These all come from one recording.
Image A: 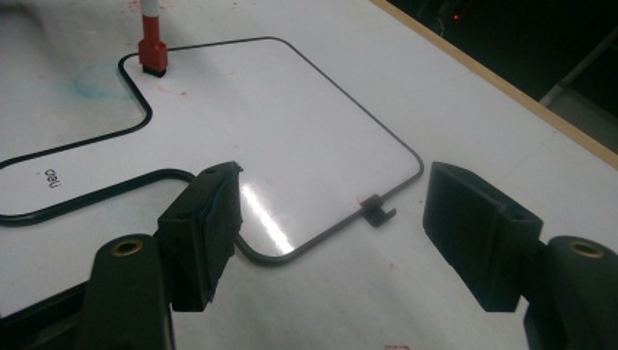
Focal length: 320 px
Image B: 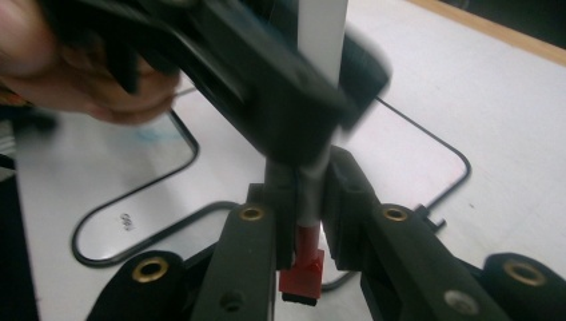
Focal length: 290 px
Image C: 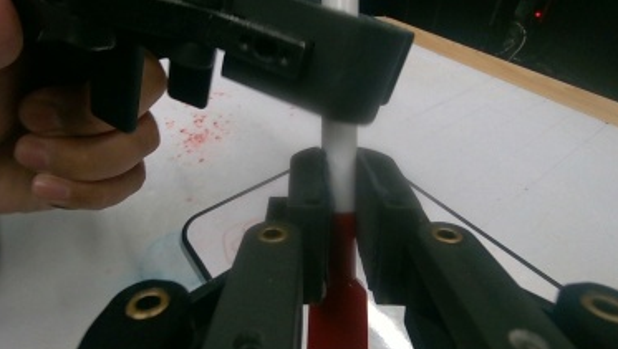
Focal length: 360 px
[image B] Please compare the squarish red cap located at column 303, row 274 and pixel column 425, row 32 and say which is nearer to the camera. the squarish red cap located at column 303, row 274
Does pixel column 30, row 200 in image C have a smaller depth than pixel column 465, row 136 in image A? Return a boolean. true
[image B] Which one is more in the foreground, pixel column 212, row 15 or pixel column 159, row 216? pixel column 212, row 15
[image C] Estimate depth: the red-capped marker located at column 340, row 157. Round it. about 10cm
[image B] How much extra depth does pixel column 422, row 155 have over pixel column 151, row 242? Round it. about 5cm
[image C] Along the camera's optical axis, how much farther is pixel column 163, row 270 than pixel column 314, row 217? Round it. about 14cm
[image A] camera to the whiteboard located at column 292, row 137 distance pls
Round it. about 23cm
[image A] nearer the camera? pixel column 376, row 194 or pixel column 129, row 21 pixel column 376, row 194
